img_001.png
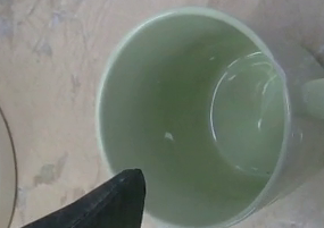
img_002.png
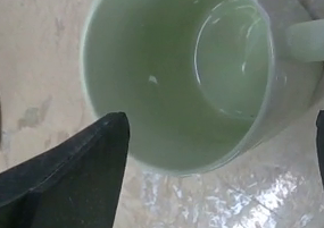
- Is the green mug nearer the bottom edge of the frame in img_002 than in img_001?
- No
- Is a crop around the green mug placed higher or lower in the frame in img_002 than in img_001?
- Higher
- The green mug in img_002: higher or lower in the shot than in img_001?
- Higher
